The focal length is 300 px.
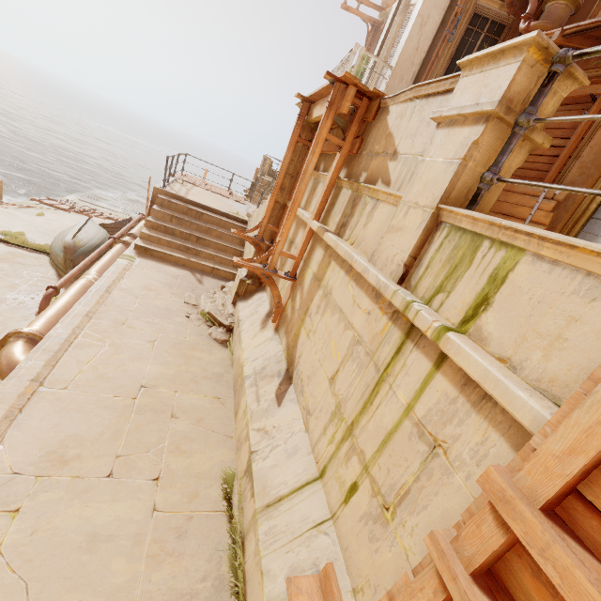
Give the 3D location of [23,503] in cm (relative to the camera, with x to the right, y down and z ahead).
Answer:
(-240, 175, 259)

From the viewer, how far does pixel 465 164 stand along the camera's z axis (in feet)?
6.84

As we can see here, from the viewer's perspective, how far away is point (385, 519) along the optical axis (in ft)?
6.41

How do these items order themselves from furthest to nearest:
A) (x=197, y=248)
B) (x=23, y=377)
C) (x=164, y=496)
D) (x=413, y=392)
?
1. (x=197, y=248)
2. (x=23, y=377)
3. (x=164, y=496)
4. (x=413, y=392)

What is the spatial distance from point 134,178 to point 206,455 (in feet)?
165

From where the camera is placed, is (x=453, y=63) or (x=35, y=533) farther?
(x=453, y=63)

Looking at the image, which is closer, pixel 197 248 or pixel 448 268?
pixel 448 268

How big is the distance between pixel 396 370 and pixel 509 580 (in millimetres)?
1203

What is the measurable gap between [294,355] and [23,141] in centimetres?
5211

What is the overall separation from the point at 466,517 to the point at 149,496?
2.99 m

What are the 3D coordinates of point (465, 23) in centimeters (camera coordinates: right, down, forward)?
(460, -774, 838)

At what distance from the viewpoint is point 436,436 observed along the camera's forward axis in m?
1.78

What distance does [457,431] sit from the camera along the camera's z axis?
166cm

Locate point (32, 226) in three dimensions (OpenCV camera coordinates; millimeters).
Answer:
(-11062, -3041, 12398)

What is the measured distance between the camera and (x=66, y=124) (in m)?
65.0

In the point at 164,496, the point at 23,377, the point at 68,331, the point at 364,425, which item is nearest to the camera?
the point at 364,425

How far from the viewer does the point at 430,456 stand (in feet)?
5.82

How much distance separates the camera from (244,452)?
11.6ft

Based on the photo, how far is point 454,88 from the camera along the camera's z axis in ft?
7.74

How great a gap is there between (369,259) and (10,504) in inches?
149

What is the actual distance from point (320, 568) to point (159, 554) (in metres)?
1.48

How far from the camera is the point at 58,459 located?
2996 mm

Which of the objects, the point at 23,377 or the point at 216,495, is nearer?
the point at 216,495
